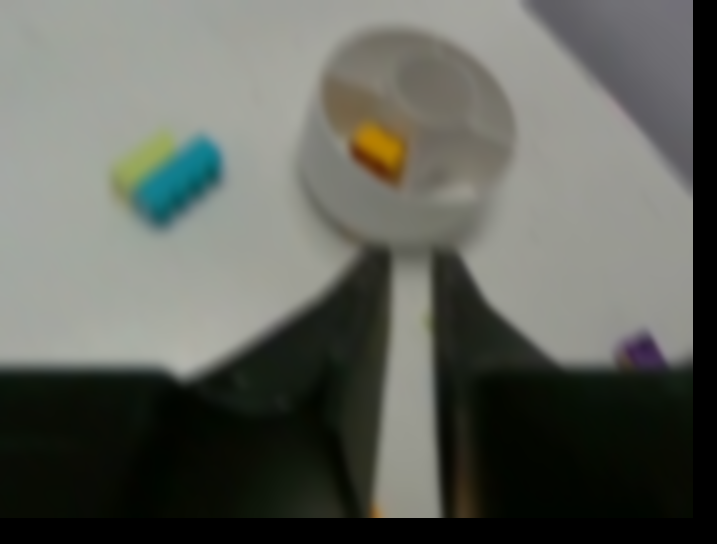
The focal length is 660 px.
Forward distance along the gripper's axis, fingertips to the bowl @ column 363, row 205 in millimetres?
Roughly 190 millimeters ahead of the tips.
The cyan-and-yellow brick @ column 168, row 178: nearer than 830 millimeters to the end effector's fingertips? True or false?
true
